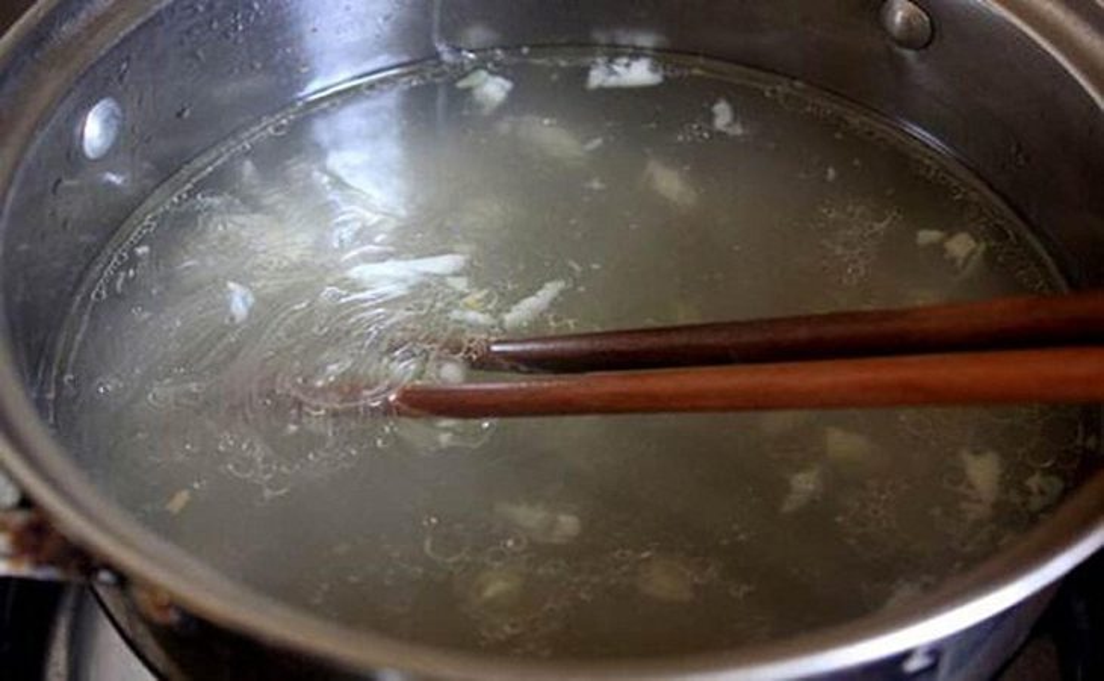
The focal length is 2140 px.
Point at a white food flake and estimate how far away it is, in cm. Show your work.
Pixel: (407, 270)
Edge pixels: (348, 276), (466, 262)
Span in the image = sqrt((466 - 348)^2 + (276 - 262)^2) = 119 px
Real span ≈ 2.5 cm
Distance = focal length * real span / span in the image = 2140 * 2.5 / 119 = 45.0 cm
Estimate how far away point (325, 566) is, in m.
0.397
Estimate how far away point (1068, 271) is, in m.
0.448
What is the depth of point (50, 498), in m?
0.335
